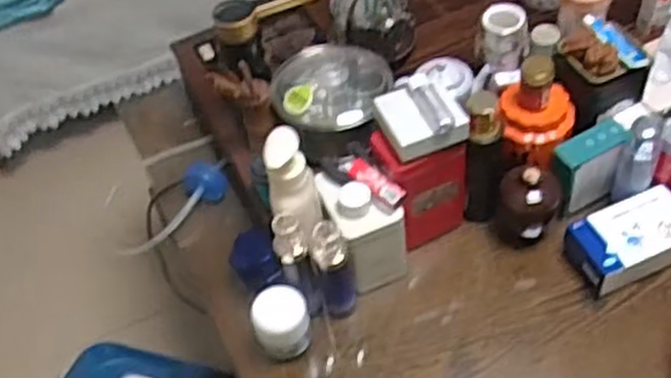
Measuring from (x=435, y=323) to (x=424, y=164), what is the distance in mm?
228

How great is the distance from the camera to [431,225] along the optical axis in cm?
110.1

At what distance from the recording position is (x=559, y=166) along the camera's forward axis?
107.4cm

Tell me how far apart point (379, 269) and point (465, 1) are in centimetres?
54.0

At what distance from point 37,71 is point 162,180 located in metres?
0.702

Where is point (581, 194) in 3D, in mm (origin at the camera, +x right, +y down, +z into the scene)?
(356, 8, 1138)

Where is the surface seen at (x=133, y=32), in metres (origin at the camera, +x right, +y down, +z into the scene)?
(-0.487, -0.377, 1.937)

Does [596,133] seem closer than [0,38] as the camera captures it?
Yes

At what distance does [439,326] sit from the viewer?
3.552ft

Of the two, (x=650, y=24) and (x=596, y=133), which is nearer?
(x=596, y=133)

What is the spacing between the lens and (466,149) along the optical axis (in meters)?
1.044

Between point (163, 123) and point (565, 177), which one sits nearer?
point (565, 177)

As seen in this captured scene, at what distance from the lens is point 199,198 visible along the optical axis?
1.215 meters

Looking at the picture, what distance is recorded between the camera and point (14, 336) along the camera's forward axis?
1.606 m

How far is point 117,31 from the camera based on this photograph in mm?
1909

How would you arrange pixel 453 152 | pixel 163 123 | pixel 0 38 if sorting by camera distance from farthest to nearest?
pixel 0 38 > pixel 163 123 > pixel 453 152

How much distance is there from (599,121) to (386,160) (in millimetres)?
321

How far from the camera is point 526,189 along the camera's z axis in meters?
1.073

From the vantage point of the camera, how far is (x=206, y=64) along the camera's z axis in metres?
1.314

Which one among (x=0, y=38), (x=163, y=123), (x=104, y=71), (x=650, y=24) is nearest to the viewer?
(x=650, y=24)

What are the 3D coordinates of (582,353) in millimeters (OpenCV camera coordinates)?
(325, 217, 1025)

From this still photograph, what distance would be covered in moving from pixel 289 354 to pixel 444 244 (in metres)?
0.290

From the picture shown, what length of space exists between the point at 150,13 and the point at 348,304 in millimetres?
1130
